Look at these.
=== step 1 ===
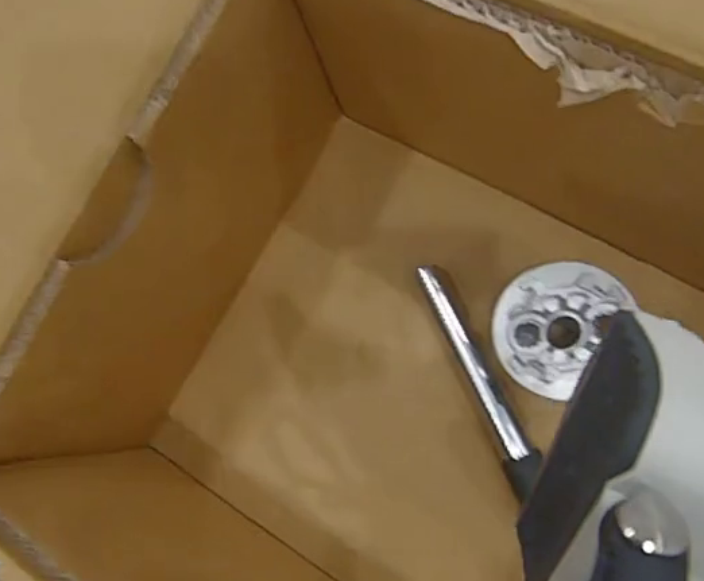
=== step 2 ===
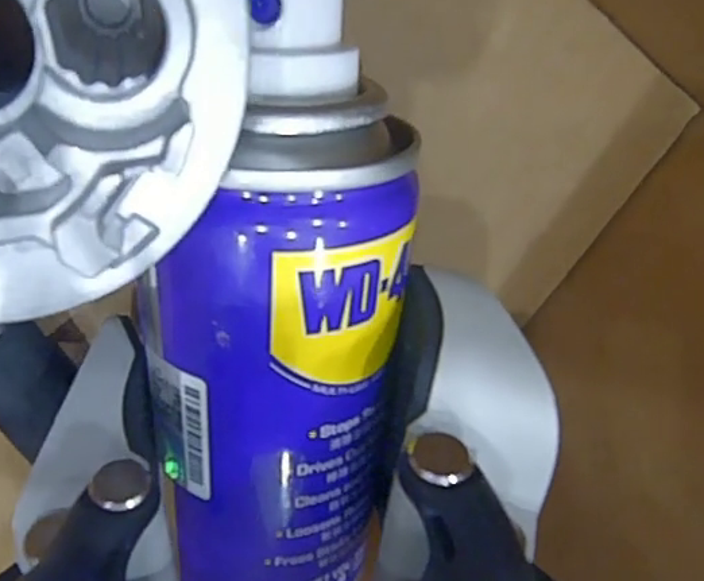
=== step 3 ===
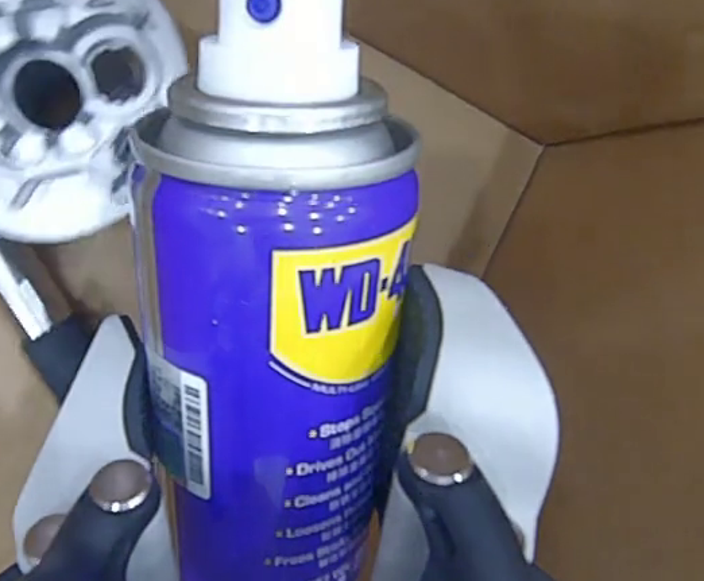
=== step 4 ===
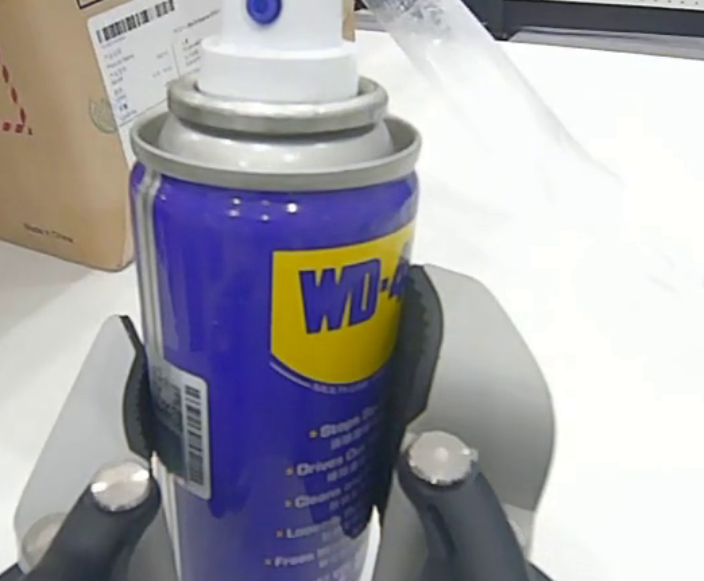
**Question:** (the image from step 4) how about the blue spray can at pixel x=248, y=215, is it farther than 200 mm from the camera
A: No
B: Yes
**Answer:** A

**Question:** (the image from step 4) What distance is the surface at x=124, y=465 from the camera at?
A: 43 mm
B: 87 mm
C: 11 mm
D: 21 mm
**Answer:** B

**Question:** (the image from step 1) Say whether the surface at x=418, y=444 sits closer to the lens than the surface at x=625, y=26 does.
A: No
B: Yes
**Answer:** A

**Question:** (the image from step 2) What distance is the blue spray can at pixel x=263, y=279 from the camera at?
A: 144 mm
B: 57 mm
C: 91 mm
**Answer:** C

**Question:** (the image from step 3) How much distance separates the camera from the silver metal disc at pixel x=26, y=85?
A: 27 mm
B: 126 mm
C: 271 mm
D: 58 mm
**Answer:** B

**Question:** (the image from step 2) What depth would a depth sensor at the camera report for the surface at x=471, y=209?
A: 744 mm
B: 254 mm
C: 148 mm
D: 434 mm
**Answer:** C

